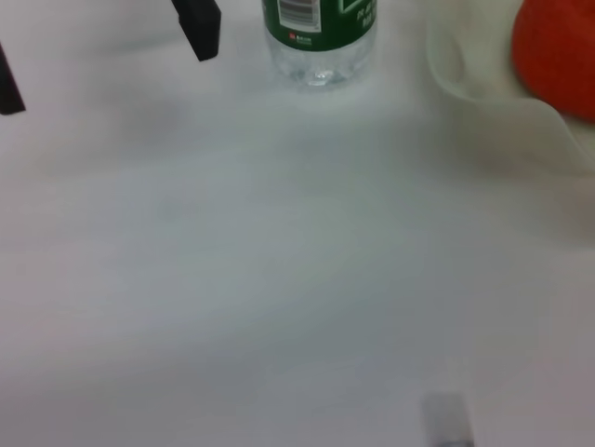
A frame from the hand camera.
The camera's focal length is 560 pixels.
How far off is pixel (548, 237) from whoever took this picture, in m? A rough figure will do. About 0.25 m.
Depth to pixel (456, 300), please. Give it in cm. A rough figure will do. About 24 cm.
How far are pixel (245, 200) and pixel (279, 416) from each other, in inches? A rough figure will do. About 4 in.
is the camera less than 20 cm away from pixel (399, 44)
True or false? False.
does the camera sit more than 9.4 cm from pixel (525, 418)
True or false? True.
